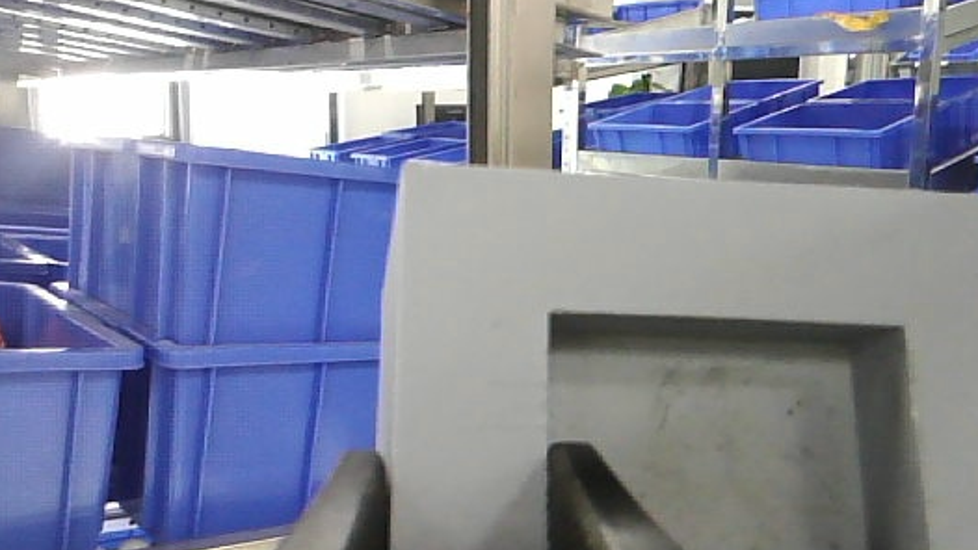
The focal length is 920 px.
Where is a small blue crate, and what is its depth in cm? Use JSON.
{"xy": [212, 244], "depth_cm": 74.4}
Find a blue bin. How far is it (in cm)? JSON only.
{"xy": [0, 437], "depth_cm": 66.2}
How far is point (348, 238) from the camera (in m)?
0.810
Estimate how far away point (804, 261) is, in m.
0.133
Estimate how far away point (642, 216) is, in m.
0.130
